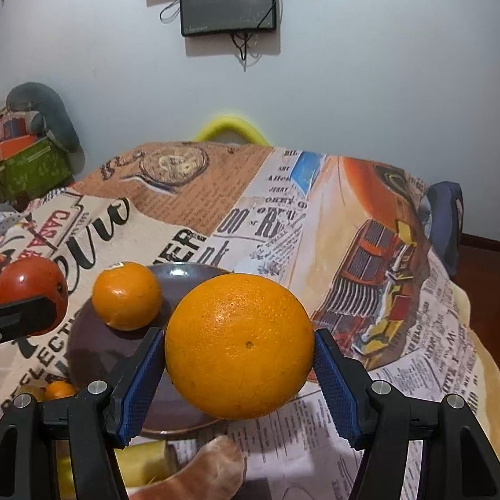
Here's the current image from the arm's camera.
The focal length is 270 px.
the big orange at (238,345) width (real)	6 cm
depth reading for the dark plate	22 cm
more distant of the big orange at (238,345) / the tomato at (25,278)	The tomato
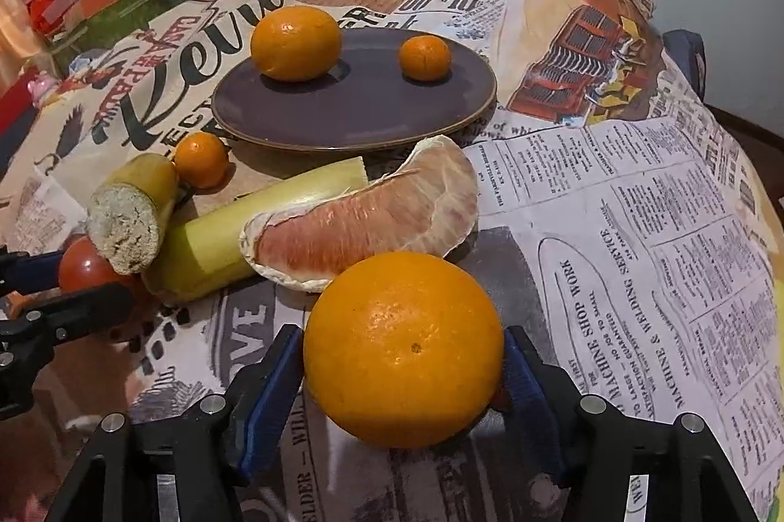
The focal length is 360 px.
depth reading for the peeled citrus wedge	15 cm
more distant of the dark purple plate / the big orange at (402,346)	The dark purple plate
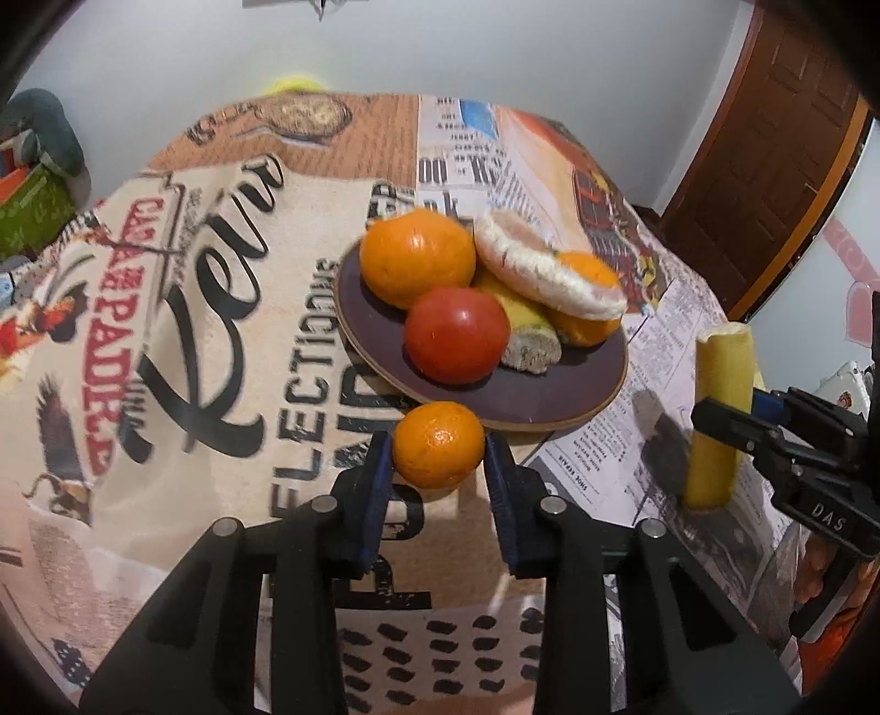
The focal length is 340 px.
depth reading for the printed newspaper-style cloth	14 cm
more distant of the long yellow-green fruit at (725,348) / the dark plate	The dark plate
